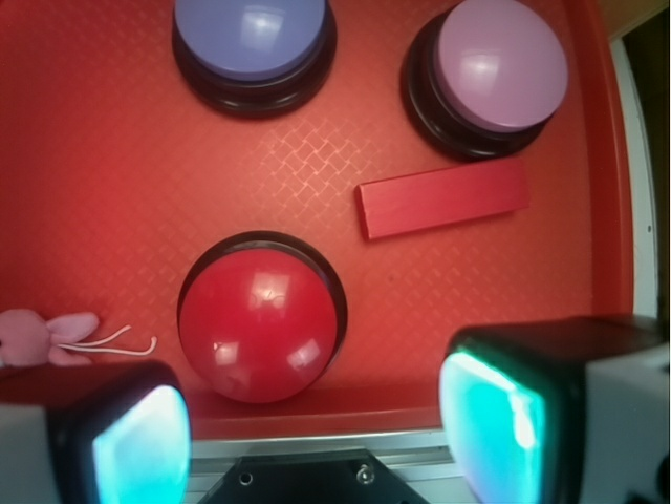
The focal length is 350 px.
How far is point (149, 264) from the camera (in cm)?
18.5
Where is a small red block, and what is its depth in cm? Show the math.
Pixel: (427, 200)
Opposite edges: (437, 170), (447, 222)
Size in pixels = √((447 − 437)² + (222 − 170)²) = 53 px
Physical size ≈ 2.8 cm
Distance from the camera = focal length × physical size ÷ size in pixels = 350 × 2.8 ÷ 53 = 18.5 cm
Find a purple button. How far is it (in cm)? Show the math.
Pixel: (247, 41)
Opposite edges: (184, 40), (316, 40)
Size in pixels = 316 − 184 = 132 px
Physical size ≈ 6.2 cm
Distance from the camera = focal length × physical size ÷ size in pixels = 350 × 6.2 ÷ 132 = 16.4 cm
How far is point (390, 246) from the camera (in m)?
0.193
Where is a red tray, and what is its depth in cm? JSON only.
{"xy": [127, 177], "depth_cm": 18.5}
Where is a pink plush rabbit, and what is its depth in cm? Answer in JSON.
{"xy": [34, 340], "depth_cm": 16.2}
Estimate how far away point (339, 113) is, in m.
0.191
